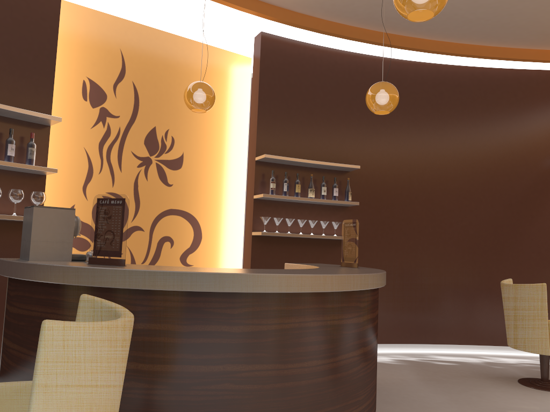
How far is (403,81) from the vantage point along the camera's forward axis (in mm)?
6294

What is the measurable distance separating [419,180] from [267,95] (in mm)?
2271

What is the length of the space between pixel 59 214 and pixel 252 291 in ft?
4.61

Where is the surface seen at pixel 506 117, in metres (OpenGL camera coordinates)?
(3.12, 1.19, -6.40)

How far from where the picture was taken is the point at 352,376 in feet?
9.70

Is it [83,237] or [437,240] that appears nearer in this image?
[83,237]

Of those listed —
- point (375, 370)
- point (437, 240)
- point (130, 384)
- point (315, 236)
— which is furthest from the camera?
point (437, 240)

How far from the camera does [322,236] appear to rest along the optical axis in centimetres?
554

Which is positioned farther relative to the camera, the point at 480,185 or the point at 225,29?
the point at 480,185

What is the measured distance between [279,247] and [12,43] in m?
3.33

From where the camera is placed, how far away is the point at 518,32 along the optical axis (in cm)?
584

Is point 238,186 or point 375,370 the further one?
point 238,186

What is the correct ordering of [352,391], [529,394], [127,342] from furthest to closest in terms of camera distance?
[529,394] > [352,391] > [127,342]

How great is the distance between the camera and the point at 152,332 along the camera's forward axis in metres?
2.46

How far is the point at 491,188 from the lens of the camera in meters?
6.31

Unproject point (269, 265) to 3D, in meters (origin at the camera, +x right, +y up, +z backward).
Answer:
(-0.07, -0.69, -5.52)

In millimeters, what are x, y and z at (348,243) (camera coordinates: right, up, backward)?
(644, -325, -4153)

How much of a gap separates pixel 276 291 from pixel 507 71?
551cm

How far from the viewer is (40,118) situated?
4015mm

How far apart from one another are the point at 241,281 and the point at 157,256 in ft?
10.9

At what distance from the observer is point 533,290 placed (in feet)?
14.7

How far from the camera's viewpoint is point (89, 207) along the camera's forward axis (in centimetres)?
517

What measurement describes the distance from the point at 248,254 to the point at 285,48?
2.53 meters
